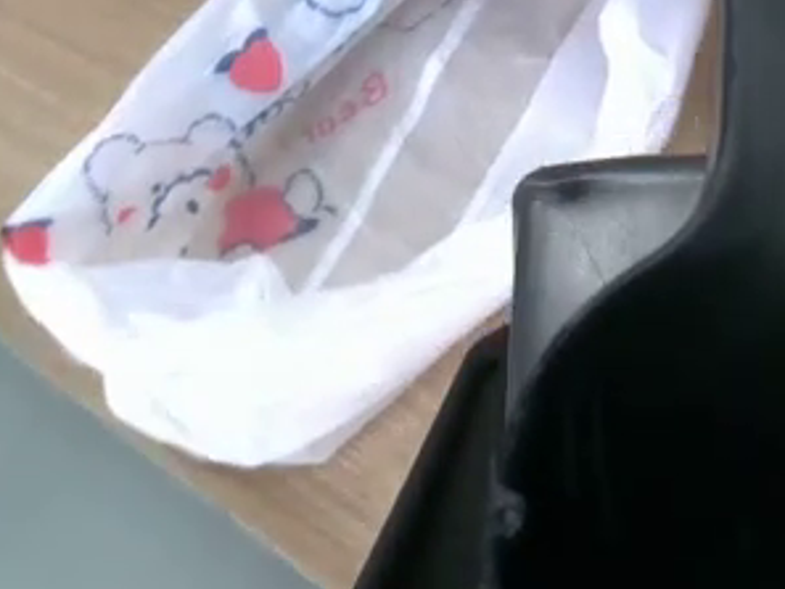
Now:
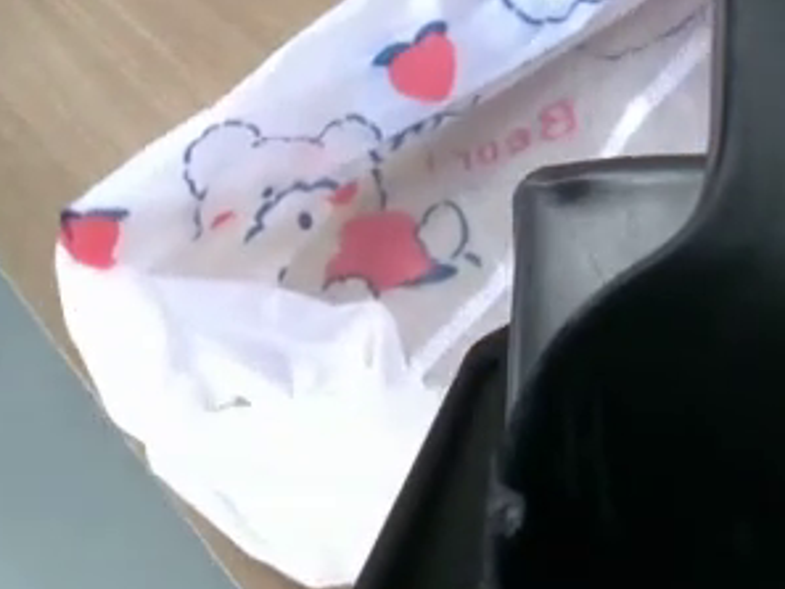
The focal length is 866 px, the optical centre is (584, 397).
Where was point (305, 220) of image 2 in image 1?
[192, 206]
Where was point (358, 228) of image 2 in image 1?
[237, 205]
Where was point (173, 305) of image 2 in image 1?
[102, 283]
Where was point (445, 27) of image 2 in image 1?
[266, 32]
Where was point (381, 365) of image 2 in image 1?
[272, 297]
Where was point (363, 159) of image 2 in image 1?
[226, 148]
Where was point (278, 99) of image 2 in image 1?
[147, 112]
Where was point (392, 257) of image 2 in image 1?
[267, 221]
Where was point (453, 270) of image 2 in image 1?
[315, 221]
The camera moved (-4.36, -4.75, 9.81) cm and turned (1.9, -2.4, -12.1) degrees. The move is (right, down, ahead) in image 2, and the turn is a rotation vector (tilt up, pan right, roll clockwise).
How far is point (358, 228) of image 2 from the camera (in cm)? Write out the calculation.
Same point in image 1: (237, 205)
Lens distortion: small
Without the rotation = (237, 205) rotated by (-1.9, 2.4, 12.1) degrees = (324, 174)
Disparity in y = 174 − 228 = -54 px
Pixels from centre = 174 − 397 = -223 px
Depth = (focal length × move down − pixels from centre × move ahead) ÷ disparity = (866 × (-4.75) − (-223) × 9.81) ÷ (-54) = (-4113.5 − (-2187.63)) ÷ (-54) = -1925.87 ÷ (-54) = 35.7 cm
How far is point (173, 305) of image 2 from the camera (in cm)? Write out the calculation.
Same point in image 1: (102, 283)
Lens distortion: small
Without the rotation = (102, 283) rotated by (-1.9, 2.4, 12.1) degrees = (181, 222)
Disparity in y = 222 − 305 = -83 px
Pixels from centre = 222 − 397 = -175 px
Depth = (focal length × move down − pixels from centre × move ahead) ÷ disparity = (866 × (-4.75) − (-175) × 9.81) ÷ (-83) = (-4113.5 − (-1716.75)) ÷ (-83) = -2396.75 ÷ (-83) = 28.9 cm
